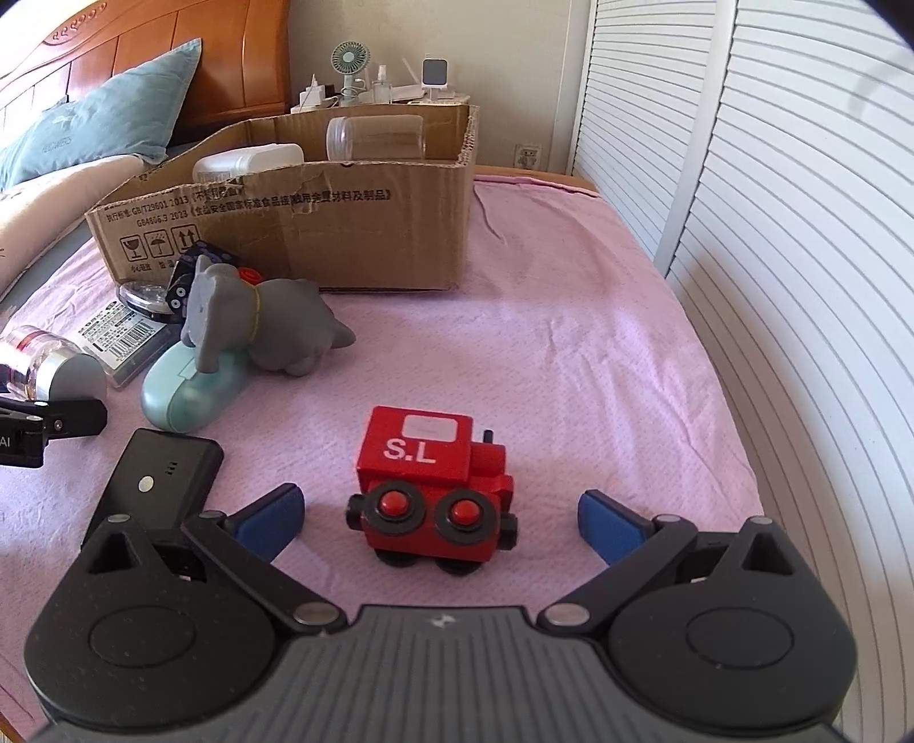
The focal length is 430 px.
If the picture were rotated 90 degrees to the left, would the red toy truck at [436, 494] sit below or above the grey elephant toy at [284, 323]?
Above.
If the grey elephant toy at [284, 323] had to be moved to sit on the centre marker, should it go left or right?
Right.
